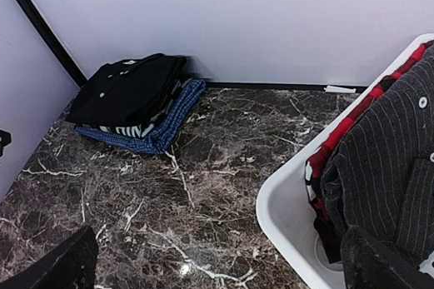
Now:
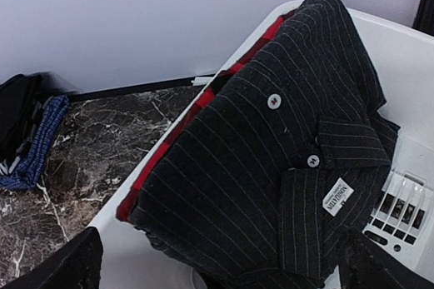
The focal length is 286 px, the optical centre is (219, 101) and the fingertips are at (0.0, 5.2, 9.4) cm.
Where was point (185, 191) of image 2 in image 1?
[362, 153]
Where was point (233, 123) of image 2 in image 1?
[397, 112]
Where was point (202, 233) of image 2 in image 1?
[359, 193]
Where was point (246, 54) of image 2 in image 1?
[401, 67]
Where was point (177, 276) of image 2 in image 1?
[305, 240]
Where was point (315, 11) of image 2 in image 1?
out of view
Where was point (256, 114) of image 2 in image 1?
[411, 109]
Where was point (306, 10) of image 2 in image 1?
out of view
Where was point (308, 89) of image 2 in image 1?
out of view
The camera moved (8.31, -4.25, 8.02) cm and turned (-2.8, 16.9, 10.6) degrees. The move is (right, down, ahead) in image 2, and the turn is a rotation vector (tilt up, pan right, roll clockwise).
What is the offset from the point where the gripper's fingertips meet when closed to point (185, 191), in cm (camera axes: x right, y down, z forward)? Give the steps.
Same point in image 1: (362, 153)
Lens distortion: too large to triangulate
Depth by eye ≈ 17.9 cm
Right of the camera ≈ -2.2 cm
Down from the camera ≈ 5.9 cm
From the fingertips = (right, down, depth) − fingertips = (-2.2, 5.9, 17.9) − (0.0, 5.2, 9.4) = (-2.2, 0.7, 8.5) cm
Would closing now pinch that exact spot? no
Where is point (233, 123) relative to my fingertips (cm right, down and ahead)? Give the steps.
Same point in image 1: (397, 112)
Lens distortion: too large to triangulate
Depth by eye ≈ 19.6 cm
Right of the camera = (x − centre x) × depth ÷ focal length = (233 − 219) × 19.6 ÷ 286 = 1.0 cm
Down from the camera = (y − centre y) × depth ÷ focal length = (123 − 101) × 19.6 ÷ 286 = 1.5 cm
From the fingertips = (right, down, depth) − fingertips = (1.0, 1.5, 19.6) − (0.0, 5.2, 9.4) = (1.0, -3.7, 10.2) cm
Would closing now pinch that exact spot? no
